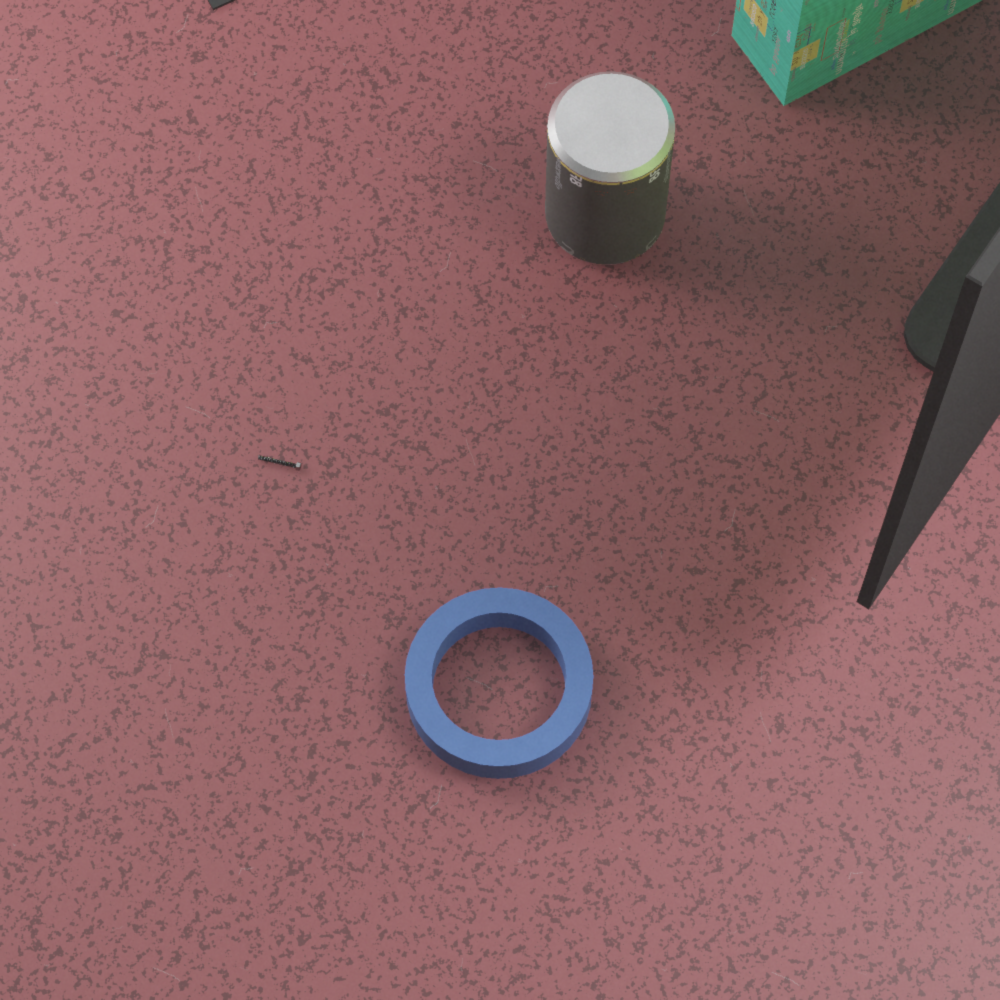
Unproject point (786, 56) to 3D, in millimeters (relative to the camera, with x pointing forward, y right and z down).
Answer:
(1670, 175, -271)

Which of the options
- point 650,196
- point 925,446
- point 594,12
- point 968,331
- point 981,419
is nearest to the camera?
point 968,331

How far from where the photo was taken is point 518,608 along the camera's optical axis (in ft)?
5.115

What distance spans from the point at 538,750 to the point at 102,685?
254 millimetres

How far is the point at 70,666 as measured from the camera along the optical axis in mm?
1571

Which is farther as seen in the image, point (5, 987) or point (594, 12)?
point (594, 12)

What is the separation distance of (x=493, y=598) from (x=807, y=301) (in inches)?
10.97

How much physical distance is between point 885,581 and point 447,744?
0.858 ft

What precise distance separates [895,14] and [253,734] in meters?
0.595

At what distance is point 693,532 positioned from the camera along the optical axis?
63.11 inches

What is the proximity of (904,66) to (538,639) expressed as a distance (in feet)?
1.474

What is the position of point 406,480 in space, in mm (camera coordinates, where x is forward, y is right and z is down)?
(1616, -55, -12)

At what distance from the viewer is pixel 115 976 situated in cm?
150.1

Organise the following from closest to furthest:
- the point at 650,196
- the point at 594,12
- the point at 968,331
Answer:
the point at 968,331 → the point at 650,196 → the point at 594,12

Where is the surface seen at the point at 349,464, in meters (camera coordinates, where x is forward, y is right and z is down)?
(1.620, -0.089, -0.021)

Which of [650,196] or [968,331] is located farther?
[650,196]

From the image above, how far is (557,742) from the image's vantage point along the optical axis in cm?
152.8

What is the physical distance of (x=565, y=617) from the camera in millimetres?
1557

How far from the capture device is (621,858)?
1.527 metres

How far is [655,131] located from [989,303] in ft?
1.453

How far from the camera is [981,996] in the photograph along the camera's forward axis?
1496 millimetres

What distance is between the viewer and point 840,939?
59.40 inches
